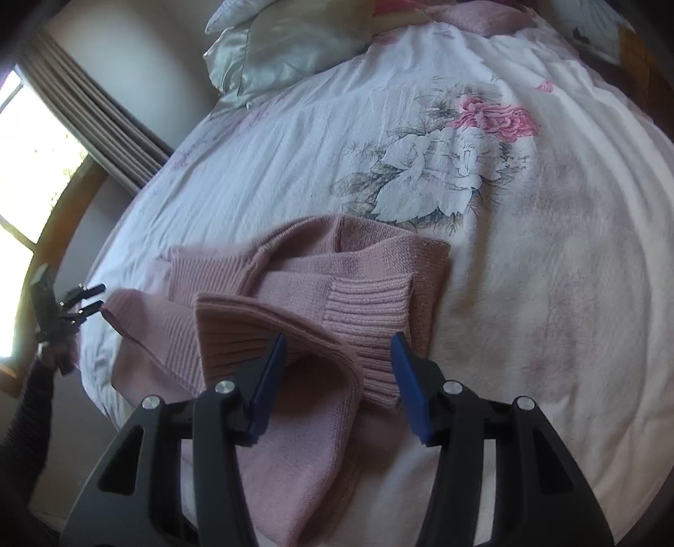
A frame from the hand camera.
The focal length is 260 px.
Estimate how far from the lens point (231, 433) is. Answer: Point (231, 433) sits about 60mm away.
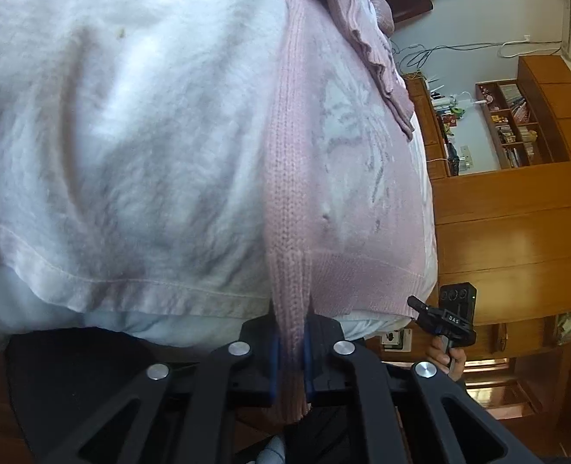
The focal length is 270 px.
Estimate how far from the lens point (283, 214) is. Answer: Point (283, 214) sits about 105mm away.
